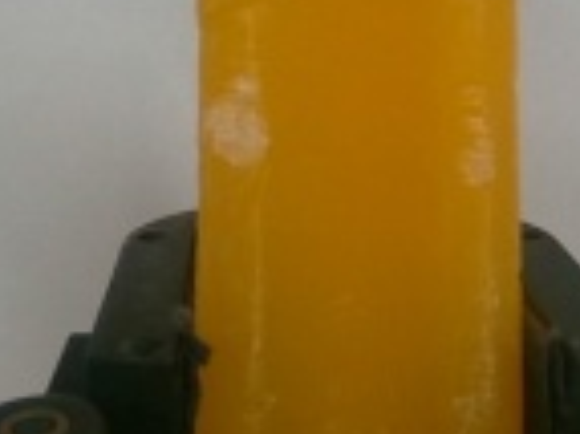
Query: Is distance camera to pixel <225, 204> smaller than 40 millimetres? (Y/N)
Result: N
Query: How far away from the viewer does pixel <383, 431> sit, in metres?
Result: approx. 0.080 metres
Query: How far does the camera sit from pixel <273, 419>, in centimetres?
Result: approx. 8.1 centimetres
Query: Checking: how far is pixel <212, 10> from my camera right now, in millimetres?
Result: approx. 87 millimetres
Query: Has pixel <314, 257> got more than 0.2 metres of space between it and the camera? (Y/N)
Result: N
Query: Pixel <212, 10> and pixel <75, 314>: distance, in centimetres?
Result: approx. 12.3 centimetres
